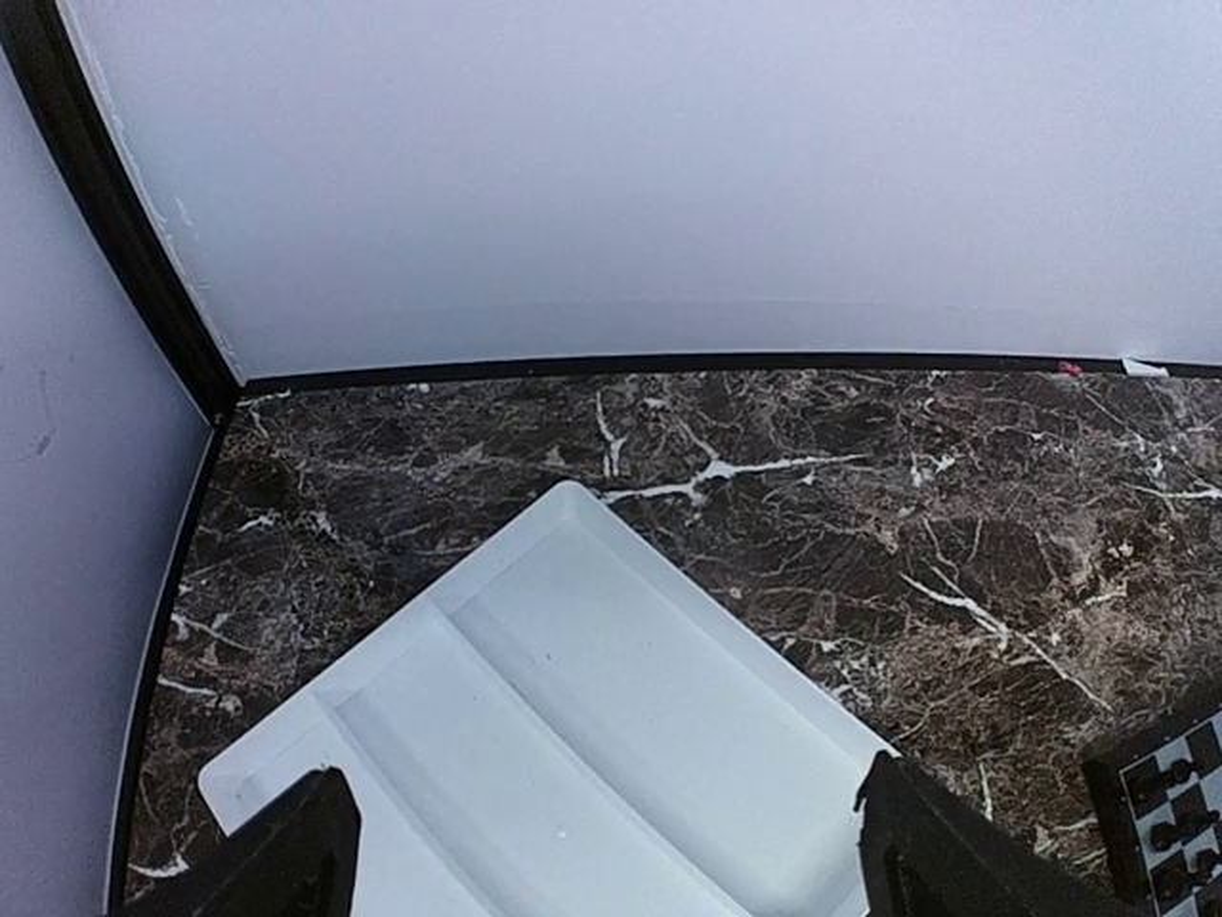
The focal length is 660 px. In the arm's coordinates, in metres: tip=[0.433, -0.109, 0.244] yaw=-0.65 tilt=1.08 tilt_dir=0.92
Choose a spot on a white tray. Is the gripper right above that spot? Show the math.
White tray: at (562, 740)
Spot straight below the gripper: (610, 867)
Error right in the image ≈ -0.025 m
Error up in the image ≈ 0.065 m
Image right, in the arm's axes = (cos(yaw), sin(yaw)) = (cos(-0.65), sin(-0.65)) = (0.796, -0.605)
Image up, in the arm's axes = (-sin(yaw), cos(yaw)) = (0.605, 0.796)
Move = error right × image right + error up × image up = -0.025 × (0.796, -0.605) + 0.065 × (0.605, 0.796) = (0.019, 0.067) m
New position = tip + move = (0.433, -0.109) + (0.019, 0.067) = (0.452, -0.042) m
Distance to move = √(0.019² + 0.067²) = 0.070 m
Lined up (within 0.02 m)? 0.070 ≥ 0.02, so no
